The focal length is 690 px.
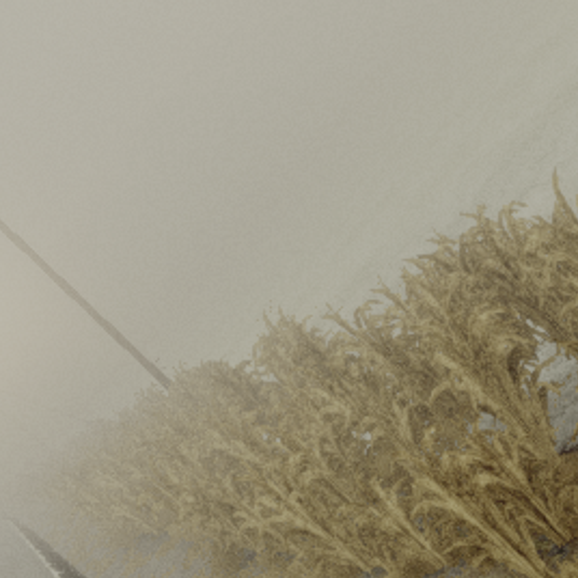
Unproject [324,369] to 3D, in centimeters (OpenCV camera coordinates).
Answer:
(63, 141, 1146)

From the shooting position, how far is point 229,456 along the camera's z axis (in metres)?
11.7

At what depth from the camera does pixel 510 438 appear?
595 cm

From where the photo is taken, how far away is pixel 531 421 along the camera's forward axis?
6.29m

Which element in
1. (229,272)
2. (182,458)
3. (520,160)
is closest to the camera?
(182,458)

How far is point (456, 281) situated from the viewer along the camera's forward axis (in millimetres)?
8119

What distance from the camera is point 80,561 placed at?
20.2 metres

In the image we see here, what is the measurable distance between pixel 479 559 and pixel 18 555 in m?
31.6

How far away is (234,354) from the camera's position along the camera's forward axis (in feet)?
97.4

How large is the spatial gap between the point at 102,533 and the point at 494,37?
32406mm

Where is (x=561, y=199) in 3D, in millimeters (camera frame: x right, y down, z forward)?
(2667, -824, 6727)

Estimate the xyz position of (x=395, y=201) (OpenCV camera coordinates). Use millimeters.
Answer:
(4066, -3000, 26262)

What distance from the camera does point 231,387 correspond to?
14.4 m

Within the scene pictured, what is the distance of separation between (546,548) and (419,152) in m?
27.6

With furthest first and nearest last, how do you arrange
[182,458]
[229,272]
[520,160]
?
[229,272] → [520,160] → [182,458]

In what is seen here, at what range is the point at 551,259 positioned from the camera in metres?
6.76

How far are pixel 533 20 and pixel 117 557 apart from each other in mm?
29342

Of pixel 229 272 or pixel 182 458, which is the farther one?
pixel 229 272

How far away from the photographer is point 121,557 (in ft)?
54.7

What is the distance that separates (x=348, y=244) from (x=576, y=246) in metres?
20.8

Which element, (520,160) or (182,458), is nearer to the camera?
(182,458)
